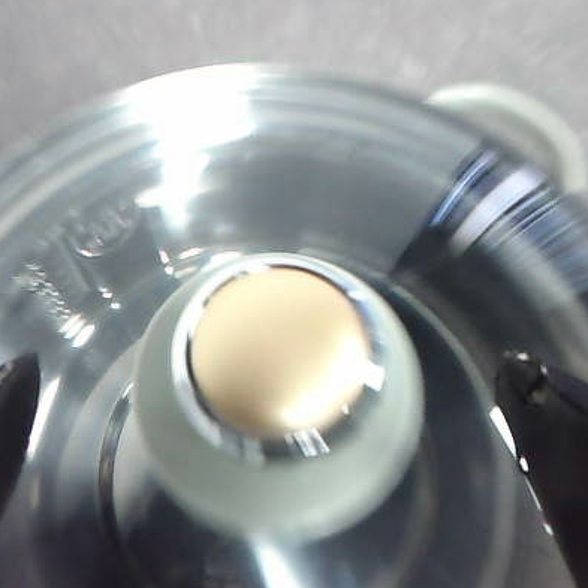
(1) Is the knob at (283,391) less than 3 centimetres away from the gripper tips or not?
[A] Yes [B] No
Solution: A
